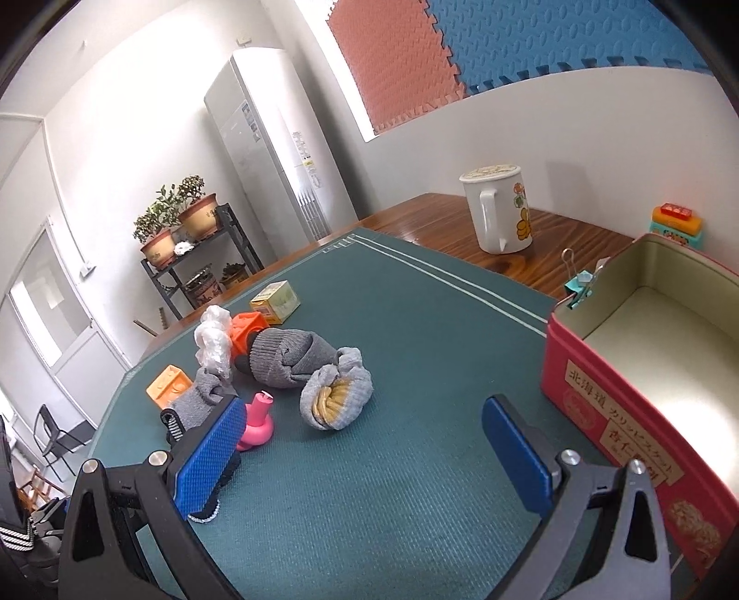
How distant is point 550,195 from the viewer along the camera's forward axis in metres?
0.359

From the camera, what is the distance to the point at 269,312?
392 millimetres

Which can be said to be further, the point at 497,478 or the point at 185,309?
the point at 185,309

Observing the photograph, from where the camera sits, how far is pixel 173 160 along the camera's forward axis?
53.02 inches

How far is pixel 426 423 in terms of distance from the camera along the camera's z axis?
181 mm

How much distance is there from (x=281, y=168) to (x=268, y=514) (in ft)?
4.295

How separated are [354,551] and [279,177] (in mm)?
1370

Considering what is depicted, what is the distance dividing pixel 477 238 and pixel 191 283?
63.38 inches

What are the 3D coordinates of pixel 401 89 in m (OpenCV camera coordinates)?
(0.105, -0.630, 0.602)

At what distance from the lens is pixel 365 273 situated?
0.432m

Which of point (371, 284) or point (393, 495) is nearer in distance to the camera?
point (393, 495)

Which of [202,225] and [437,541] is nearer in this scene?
[437,541]

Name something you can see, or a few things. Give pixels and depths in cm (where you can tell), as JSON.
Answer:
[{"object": "grey sock ball", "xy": [334, 393], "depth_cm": 20.4}, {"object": "red tin", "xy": [614, 396]}]

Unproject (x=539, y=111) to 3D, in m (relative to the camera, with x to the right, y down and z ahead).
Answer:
(0.260, -0.301, 0.277)

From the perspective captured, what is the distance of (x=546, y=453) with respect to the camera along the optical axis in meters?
0.064

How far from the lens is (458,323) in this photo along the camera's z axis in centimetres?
25.3

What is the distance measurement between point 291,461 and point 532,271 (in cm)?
30.2

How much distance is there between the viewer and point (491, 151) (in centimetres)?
44.0
